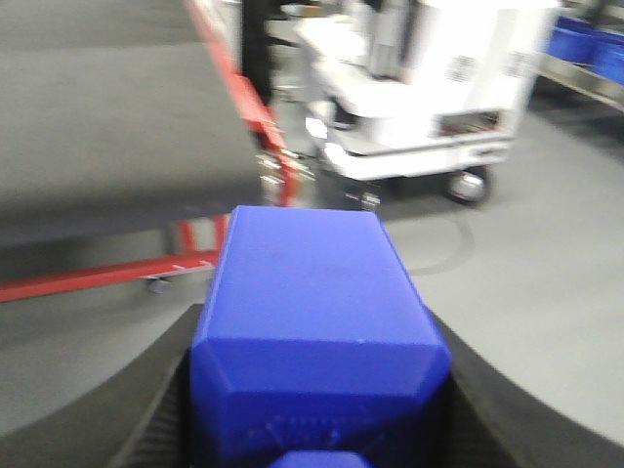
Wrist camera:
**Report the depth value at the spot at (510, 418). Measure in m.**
0.08 metres

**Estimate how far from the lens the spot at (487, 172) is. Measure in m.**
2.06 metres

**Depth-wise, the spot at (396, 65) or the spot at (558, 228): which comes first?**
the spot at (396, 65)

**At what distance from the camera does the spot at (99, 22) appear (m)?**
1.22 metres

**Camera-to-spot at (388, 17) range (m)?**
1.62 metres

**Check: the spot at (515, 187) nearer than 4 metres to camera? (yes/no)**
yes

